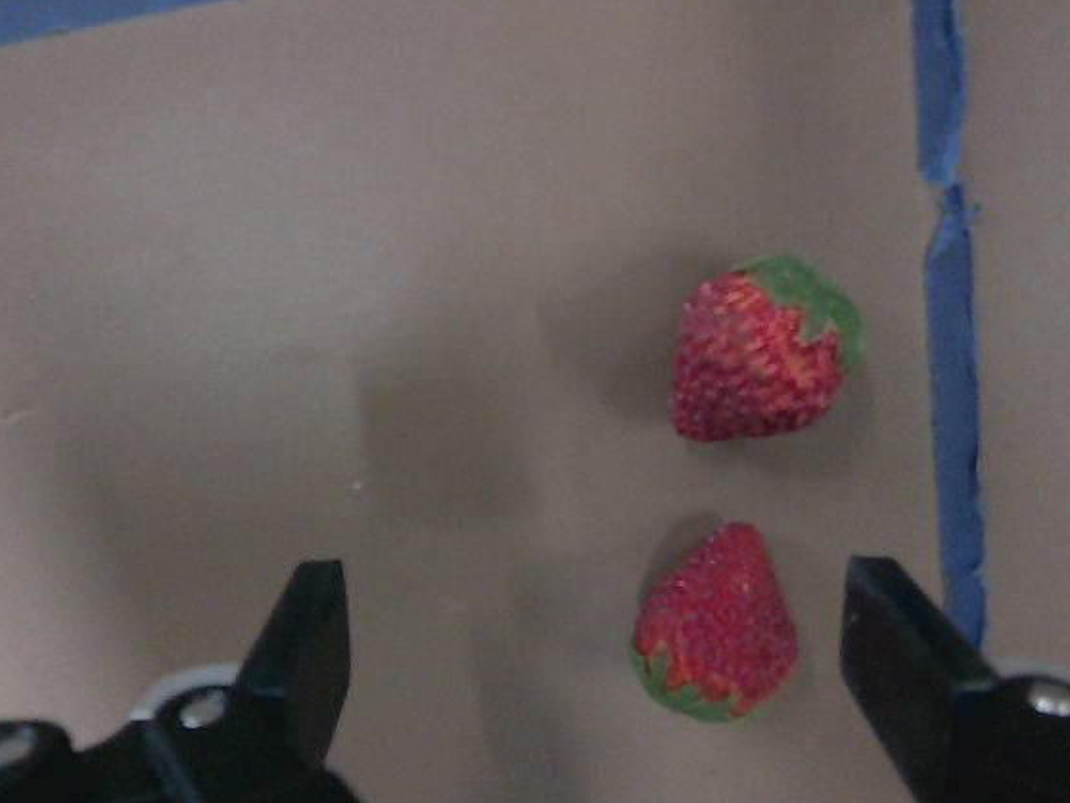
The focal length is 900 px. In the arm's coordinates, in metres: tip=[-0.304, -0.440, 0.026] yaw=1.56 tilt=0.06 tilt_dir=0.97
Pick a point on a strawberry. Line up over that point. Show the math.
Strawberry: at (771, 336)
Spot straight below the gripper: (580, 526)
Gap right in the picture ≈ 0.031 m
Gap up in the picture ≈ 0.045 m
Picture right, in the arm's axes = (cos(yaw), sin(yaw)) = (cos(1.56), sin(1.56)) = (0.011, 1.000)
Picture up, in the arm's axes = (-sin(yaw), cos(yaw)) = (-1.000, 0.011)
Move = gap right × picture right + gap up × picture up = 0.031 × (0.011, 1.000) + 0.045 × (-1.000, 0.011) = (-0.045, 0.031) m
Target = tip + move = (-0.304, -0.440) + (-0.045, 0.031) = (-0.349, -0.409) m
Length of the move = √((-0.045)² + 0.031²) = 0.055 m
Lined up already (within 0.02 m)? 0.055 ≥ 0.02, so no
